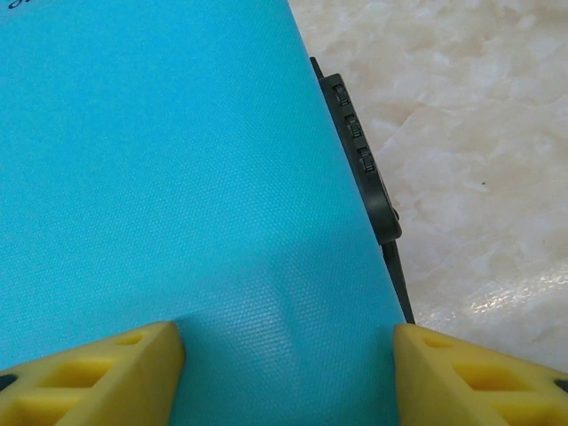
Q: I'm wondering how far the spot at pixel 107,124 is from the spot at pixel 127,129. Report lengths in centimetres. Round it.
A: approximately 1cm
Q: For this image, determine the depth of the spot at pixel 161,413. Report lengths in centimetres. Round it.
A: approximately 8cm
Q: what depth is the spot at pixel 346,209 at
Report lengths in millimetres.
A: approximately 115mm
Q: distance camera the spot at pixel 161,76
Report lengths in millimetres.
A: approximately 139mm
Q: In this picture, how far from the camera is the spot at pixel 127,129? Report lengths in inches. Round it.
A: approximately 5in
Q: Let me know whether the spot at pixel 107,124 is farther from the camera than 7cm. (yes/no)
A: yes
